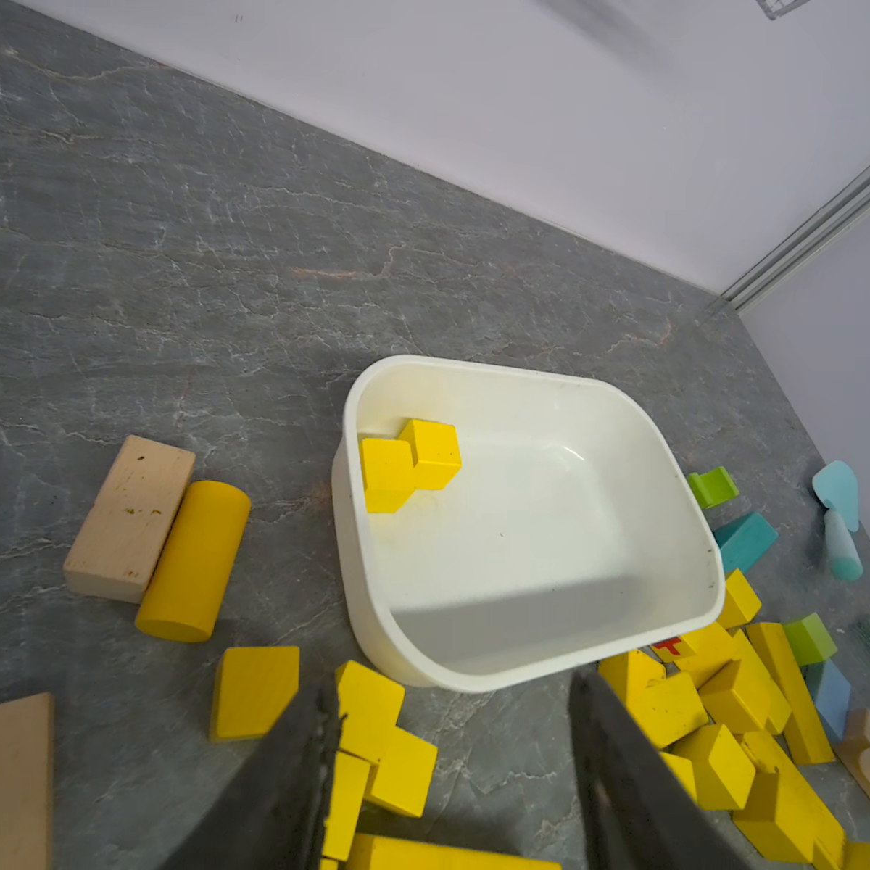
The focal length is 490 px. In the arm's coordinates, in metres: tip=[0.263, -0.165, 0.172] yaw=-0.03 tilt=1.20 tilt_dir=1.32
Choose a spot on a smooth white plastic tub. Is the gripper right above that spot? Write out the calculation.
Smooth white plastic tub: at (533, 543)
Where the gripper would land: (260, 777)
Offset right in the picture ≈ 0.152 m
Offset up in the picture ≈ 0.130 m
Picture right, in the arm's axes = (cos(yaw), sin(yaw)) = (cos(-0.03), sin(-0.03)) = (1.000, -0.030)
Picture up, in the arm's axes = (-sin(yaw), cos(yaw)) = (0.030, 1.000)
Move = offset right * picture right + offset up * picture up = 0.152 * (1.000, -0.030) + 0.130 * (0.030, 1.000) = (0.156, 0.125) m
Goal = tip + move = (0.263, -0.165) + (0.156, 0.125) = (0.419, -0.040) m
Length of the move = sqrt(0.156^2 + 0.125^2) = 0.200 m
Lined up (within 0.02 m)? 0.200 >= 0.02, so no
